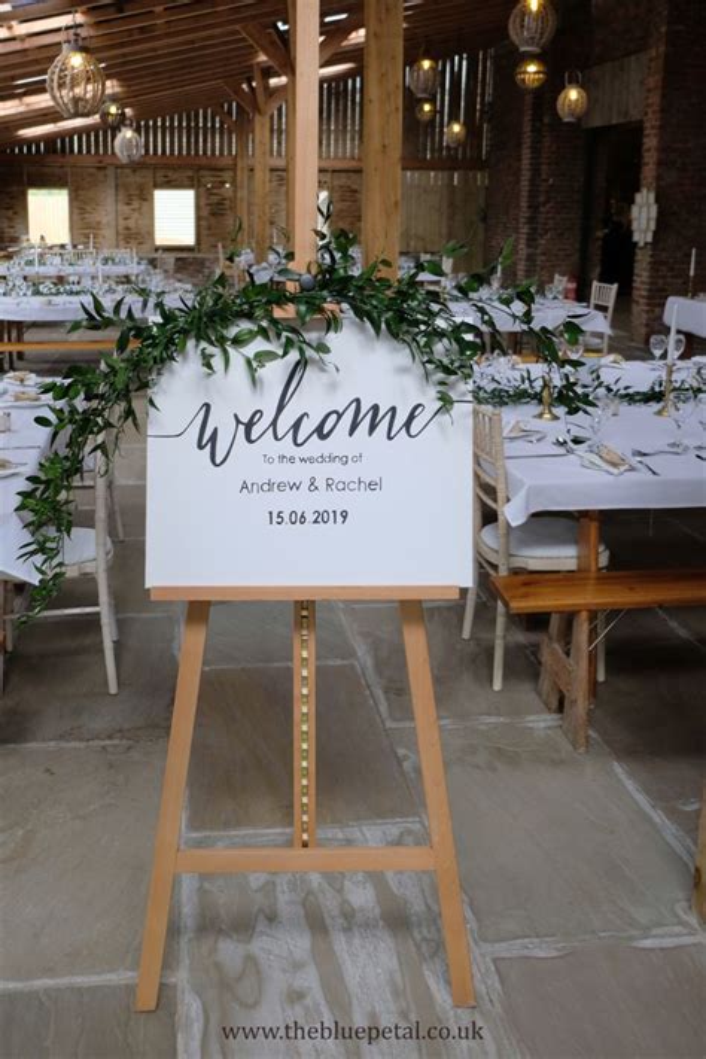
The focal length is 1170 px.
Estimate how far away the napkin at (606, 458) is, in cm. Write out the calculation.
Edge pixels: (583, 451), (631, 469)
Actual size ≈ 16.9 cm
Apparent size = √((631 − 583)² + (469 − 451)²) = 51 px
Distance from the camera = focal length × actual size / apparent size = 1170 × 16.9 / 51 = 387.7 cm
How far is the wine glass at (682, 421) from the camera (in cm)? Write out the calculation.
Edge pixels: (671, 389), (675, 453)
Actual size ≈ 25.3 cm
Apparent size = √((675 − 671)² + (453 − 389)²) = 64 px
Distance from the camera = focal length × actual size / apparent size = 1170 × 25.3 / 64 = 462.5 cm
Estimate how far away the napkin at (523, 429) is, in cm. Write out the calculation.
Edge pixels: (502, 429), (544, 432)
Actual size ≈ 15.4 cm
Apparent size = √((544 − 502)² + (432 − 429)²) = 42 px
Distance from the camera = focal length × actual size / apparent size = 1170 × 15.4 / 42 = 429.0 cm
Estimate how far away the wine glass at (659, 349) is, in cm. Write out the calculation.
Edge pixels: (658, 333), (658, 361)
Actual size ≈ 13.2 cm
Apparent size = 361 − 333 = 28 px
Distance from the camera = focal length × actual size / apparent size = 1170 × 13.2 / 28 = 551.6 cm
